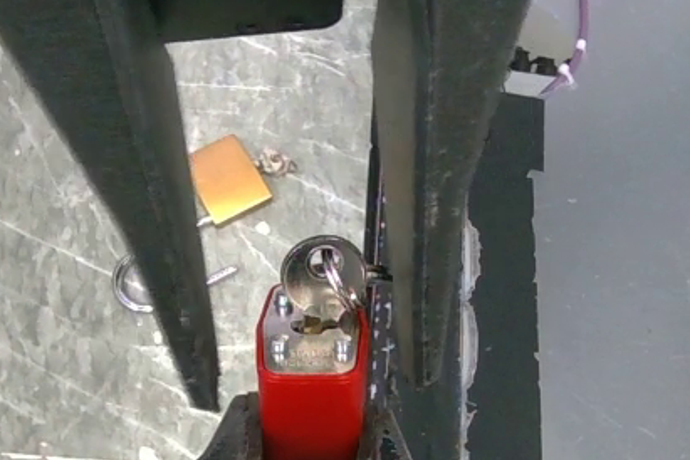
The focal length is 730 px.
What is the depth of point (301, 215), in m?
0.522
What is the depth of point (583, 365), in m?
0.509
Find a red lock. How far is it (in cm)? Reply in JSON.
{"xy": [311, 350], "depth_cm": 11.9}
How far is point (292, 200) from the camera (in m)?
0.525
